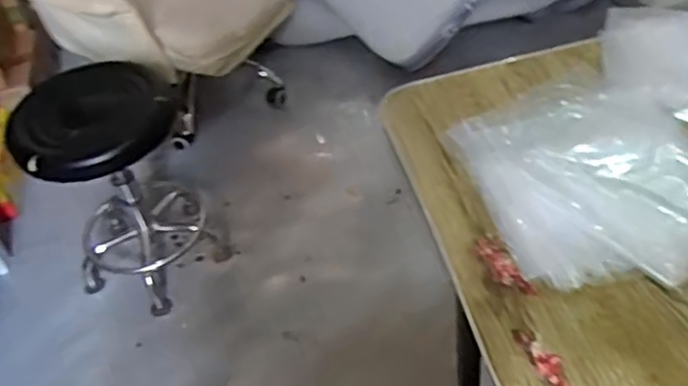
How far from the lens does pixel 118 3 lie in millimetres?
1629

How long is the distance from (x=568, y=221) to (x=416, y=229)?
973 millimetres

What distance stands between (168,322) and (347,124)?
2.471 feet

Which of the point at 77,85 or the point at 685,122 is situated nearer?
the point at 685,122

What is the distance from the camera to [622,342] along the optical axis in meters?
0.556

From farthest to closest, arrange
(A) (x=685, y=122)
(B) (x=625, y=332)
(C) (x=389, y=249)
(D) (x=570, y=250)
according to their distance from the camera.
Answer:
(C) (x=389, y=249)
(A) (x=685, y=122)
(D) (x=570, y=250)
(B) (x=625, y=332)

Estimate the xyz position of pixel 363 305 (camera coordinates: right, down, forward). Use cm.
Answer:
(4.4, 25.0, 149.6)

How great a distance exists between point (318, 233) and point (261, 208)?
0.201 meters

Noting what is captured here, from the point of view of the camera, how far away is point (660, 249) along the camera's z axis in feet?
1.970

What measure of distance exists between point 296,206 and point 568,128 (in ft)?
3.828

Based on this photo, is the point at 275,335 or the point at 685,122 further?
the point at 275,335

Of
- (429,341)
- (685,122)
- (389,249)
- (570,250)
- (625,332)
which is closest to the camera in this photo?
(625,332)

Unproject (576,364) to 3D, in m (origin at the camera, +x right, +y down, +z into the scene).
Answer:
(0.184, 0.135, 0.528)

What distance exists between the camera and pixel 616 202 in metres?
0.625

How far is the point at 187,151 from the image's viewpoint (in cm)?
210.9

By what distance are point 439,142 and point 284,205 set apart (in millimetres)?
1148

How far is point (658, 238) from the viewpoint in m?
0.603

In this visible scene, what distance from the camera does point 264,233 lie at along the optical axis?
5.842ft

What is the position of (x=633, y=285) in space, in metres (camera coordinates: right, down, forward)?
(0.248, 0.079, 0.572)

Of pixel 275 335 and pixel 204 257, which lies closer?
pixel 275 335

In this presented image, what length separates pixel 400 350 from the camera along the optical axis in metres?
1.445

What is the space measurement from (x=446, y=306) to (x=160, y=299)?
0.680 meters

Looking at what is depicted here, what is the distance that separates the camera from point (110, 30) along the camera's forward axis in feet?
5.833
